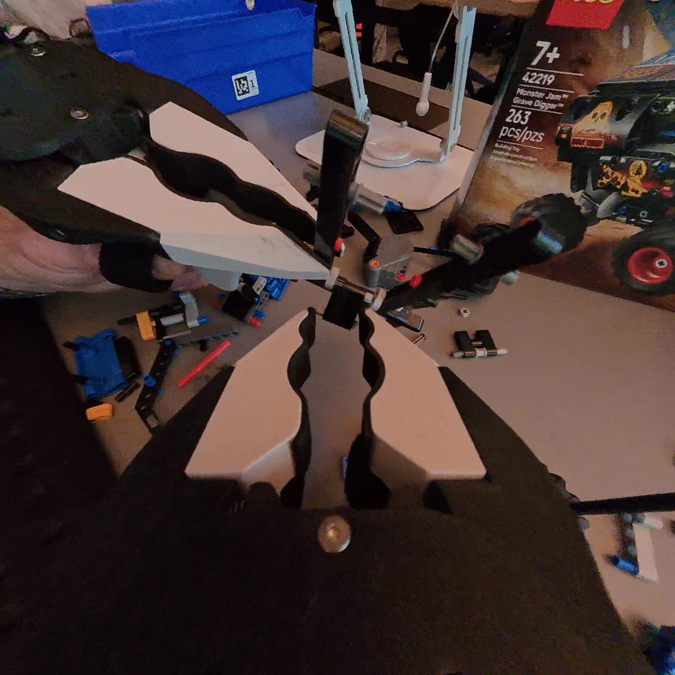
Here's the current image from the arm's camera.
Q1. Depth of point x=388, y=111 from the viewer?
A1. 46.5 cm

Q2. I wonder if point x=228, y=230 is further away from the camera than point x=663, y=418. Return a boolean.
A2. false

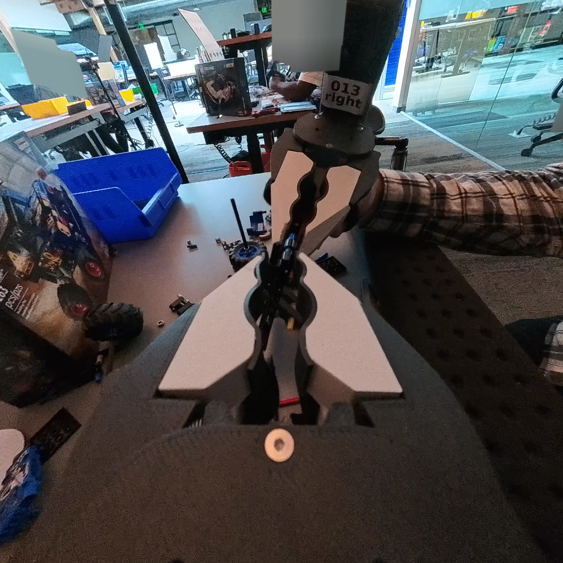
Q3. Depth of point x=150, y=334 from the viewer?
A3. 28.3 cm

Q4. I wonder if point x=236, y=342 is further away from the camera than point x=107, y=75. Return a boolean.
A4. false

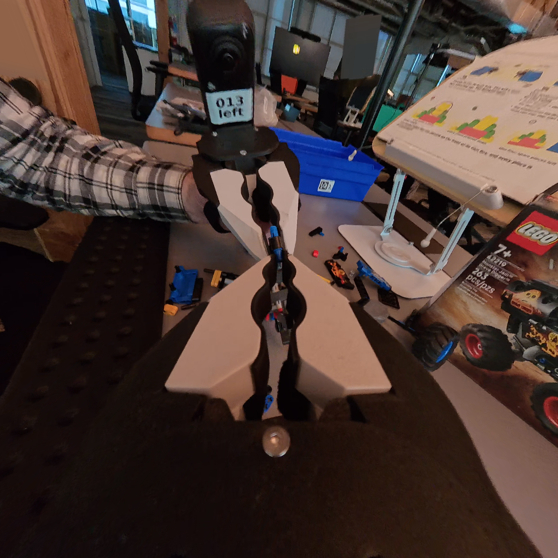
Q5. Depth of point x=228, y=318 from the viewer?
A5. 8.5 cm

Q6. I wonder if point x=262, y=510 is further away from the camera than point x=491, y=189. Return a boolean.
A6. false

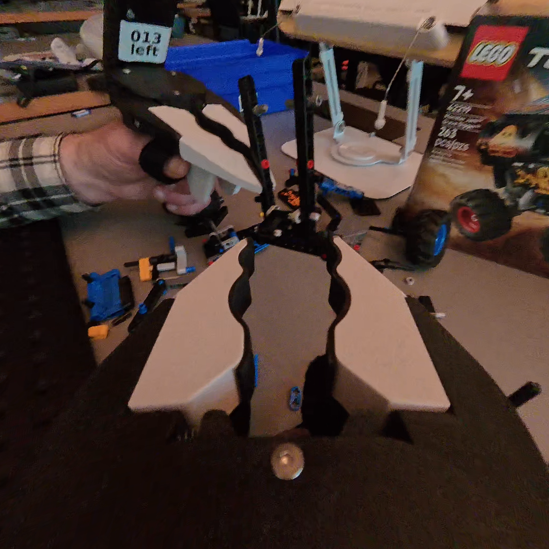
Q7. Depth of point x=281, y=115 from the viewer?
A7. 59.4 cm

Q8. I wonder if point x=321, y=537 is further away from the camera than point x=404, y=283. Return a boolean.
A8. false

